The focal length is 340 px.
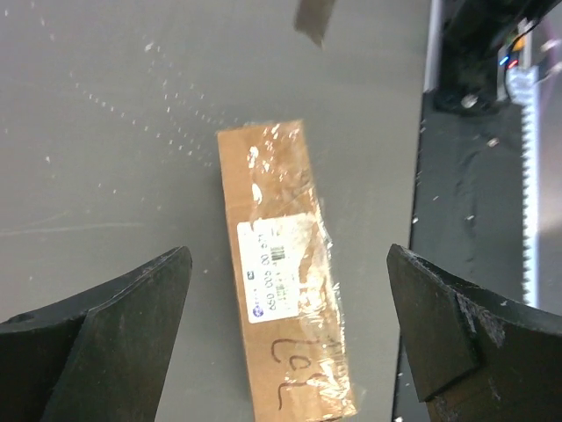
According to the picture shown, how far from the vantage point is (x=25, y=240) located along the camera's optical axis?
0.324 meters

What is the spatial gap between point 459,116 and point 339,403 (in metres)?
0.318

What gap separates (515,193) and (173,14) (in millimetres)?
429

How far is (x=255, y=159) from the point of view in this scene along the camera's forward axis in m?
0.278

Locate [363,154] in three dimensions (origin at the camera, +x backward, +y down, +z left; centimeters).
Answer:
(-36.4, -6.1, -8.3)

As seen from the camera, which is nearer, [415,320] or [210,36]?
[415,320]

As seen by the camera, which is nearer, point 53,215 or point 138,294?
point 138,294

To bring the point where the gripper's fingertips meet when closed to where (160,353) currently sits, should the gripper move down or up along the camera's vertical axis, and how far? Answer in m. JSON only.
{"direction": "down", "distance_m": 0.029}

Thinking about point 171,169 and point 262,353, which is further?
point 171,169

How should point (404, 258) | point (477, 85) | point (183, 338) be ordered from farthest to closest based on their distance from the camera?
point (477, 85), point (183, 338), point (404, 258)

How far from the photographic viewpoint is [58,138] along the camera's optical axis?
0.350 metres

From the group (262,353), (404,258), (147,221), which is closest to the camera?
(404,258)

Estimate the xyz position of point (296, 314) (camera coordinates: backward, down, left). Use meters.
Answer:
(-0.249, 0.074, -0.008)

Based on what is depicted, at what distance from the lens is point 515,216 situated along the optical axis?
0.352 metres

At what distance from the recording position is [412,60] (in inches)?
15.56

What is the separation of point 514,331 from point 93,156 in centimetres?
37.9

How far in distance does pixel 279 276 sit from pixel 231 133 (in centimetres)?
12.3

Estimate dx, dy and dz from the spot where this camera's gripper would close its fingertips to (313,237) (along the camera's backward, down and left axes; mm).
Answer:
(-115, 1, -21)

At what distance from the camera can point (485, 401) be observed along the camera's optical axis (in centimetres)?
7.4

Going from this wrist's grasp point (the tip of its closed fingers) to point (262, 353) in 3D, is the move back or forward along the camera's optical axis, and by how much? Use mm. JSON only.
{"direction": "forward", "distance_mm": 95}

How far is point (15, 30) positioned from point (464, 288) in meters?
0.501

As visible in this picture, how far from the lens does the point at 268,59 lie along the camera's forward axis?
385mm

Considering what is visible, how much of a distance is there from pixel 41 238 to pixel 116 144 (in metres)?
0.115

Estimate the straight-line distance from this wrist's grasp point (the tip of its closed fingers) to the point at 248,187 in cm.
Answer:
13.2

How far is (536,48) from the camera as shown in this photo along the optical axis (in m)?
0.404

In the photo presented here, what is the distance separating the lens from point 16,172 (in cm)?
33.9

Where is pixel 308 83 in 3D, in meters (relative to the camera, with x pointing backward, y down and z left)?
(-0.381, -0.143, -0.026)
